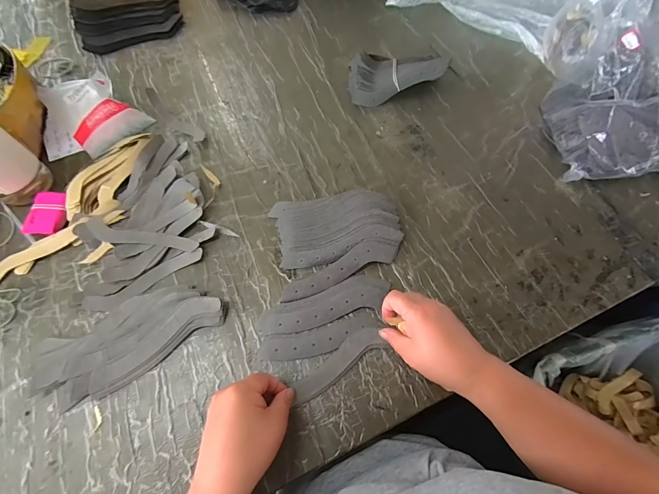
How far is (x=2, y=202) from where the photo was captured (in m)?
0.465

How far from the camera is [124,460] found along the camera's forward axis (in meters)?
0.340

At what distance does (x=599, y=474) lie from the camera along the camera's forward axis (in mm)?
268

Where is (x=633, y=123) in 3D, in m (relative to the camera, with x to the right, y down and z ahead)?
(0.433, -0.176, 0.447)

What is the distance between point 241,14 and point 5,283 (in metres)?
0.667

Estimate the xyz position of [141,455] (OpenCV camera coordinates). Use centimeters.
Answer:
(-20.5, 22.8, 34.2)

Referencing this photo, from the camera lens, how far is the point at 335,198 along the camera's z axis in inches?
18.84

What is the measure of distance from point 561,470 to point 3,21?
1.165 metres

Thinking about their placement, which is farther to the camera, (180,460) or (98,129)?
(98,129)

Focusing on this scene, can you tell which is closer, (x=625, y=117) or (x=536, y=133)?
(x=625, y=117)

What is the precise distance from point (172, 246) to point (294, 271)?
0.579 ft

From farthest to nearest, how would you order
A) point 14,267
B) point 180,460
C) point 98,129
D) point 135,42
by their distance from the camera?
1. point 135,42
2. point 98,129
3. point 14,267
4. point 180,460

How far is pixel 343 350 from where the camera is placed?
38.3 centimetres

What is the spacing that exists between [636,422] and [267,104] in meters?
0.862

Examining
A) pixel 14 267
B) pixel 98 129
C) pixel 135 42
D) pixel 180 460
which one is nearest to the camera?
pixel 180 460

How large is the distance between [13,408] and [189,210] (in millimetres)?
303

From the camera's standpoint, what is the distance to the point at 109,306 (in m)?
0.408

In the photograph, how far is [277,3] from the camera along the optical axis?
68.0 cm

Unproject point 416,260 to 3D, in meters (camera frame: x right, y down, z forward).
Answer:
(0.123, 0.019, 0.445)

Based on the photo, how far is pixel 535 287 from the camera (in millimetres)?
423

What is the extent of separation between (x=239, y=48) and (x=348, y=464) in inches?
29.17

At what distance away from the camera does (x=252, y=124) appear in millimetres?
554

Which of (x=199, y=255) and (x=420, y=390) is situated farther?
(x=199, y=255)
